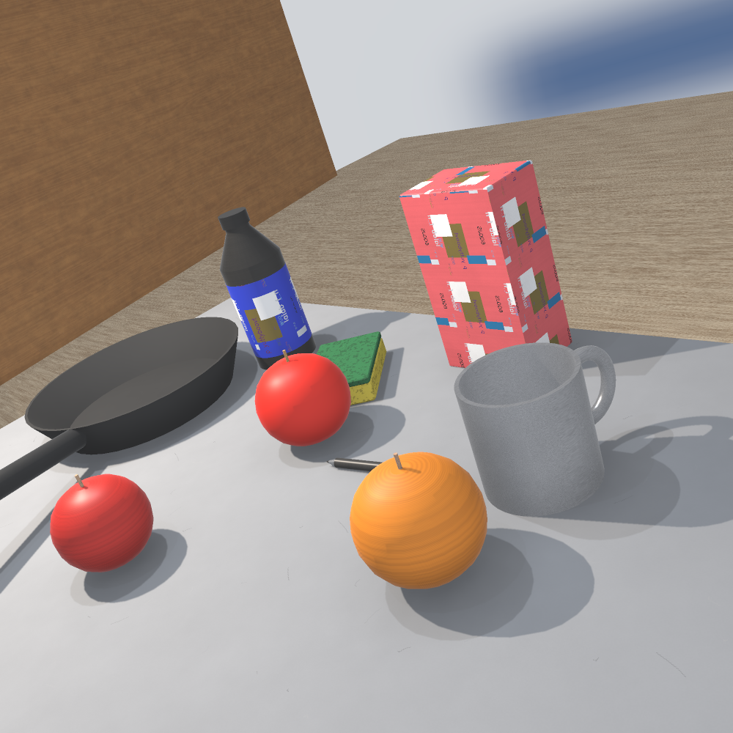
Input: For this image, determine the depth of the pan at [125, 390].
Output: approximately 0.911 meters
Input: Please report the distance between the lens and the mug at [538, 433].
Output: approximately 0.464 meters
Input: How far from the camera would you say the bottle at [262, 292] is?
Output: approximately 0.799 meters
Input: Tell me which of the box at [486, 259] and the spot at [319, 582] sits nearer to the lens.
Output: the spot at [319, 582]
Input: Depth of the spot at [387, 285] from the viewer?
Output: approximately 3.492 meters
Input: Depth estimate for the spot at [454, 201], please.
Output: approximately 0.610 meters
Input: distance from camera to the spot at [623, 512]?
Output: approximately 0.471 meters
